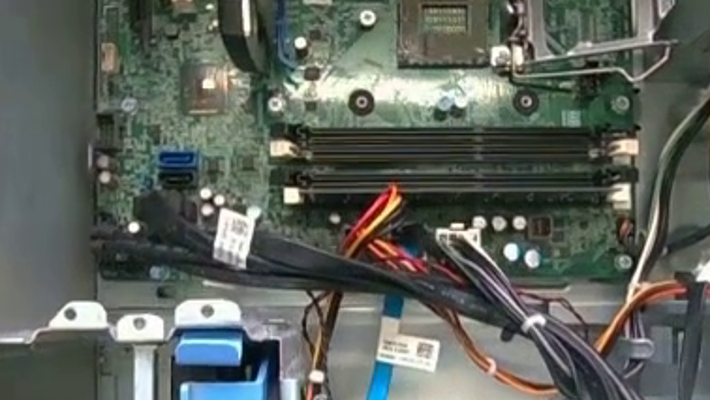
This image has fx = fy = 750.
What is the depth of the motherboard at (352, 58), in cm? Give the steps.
True size: about 23.8 cm
Endpoints: (100, 58), (633, 58)
Size in the image = 633 - 100 = 533 px
Depth = focal length * true size / size in the image = 750 * 23.8 / 533 = 33.5 cm
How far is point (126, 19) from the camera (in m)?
0.341
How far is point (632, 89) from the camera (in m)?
0.339
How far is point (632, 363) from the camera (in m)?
0.313
